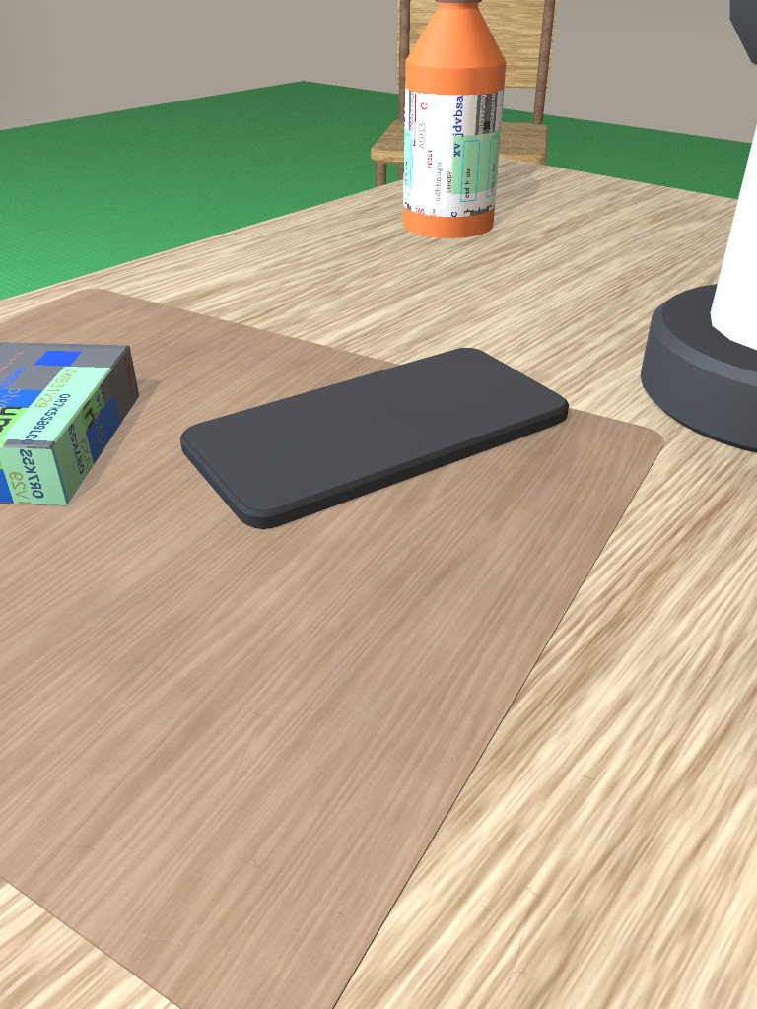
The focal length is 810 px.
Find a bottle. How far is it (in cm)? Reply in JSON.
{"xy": [452, 124], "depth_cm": 53.4}
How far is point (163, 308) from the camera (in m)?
0.469
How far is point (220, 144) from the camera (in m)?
4.197
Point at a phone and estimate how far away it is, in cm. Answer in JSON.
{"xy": [366, 434], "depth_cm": 33.5}
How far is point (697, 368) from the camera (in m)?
0.338
